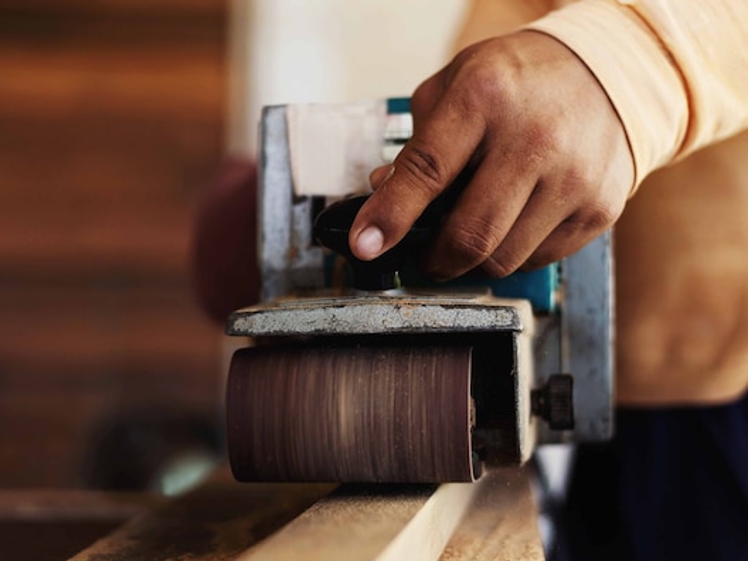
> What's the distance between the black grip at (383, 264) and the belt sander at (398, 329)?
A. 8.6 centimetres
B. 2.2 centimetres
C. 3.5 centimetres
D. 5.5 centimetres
D. 5.5 centimetres
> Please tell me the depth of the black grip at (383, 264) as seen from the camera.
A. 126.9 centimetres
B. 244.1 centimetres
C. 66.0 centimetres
C. 66.0 centimetres
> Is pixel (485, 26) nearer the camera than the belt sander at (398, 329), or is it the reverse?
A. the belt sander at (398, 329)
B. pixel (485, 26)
A. the belt sander at (398, 329)
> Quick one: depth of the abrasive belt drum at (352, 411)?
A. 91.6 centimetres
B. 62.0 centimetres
B. 62.0 centimetres
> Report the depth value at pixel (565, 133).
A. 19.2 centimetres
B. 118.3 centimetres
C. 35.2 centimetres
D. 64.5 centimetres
D. 64.5 centimetres
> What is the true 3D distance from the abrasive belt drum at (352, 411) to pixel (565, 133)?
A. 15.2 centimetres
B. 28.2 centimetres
A. 15.2 centimetres
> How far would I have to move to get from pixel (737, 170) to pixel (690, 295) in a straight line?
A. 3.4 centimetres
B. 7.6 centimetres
B. 7.6 centimetres
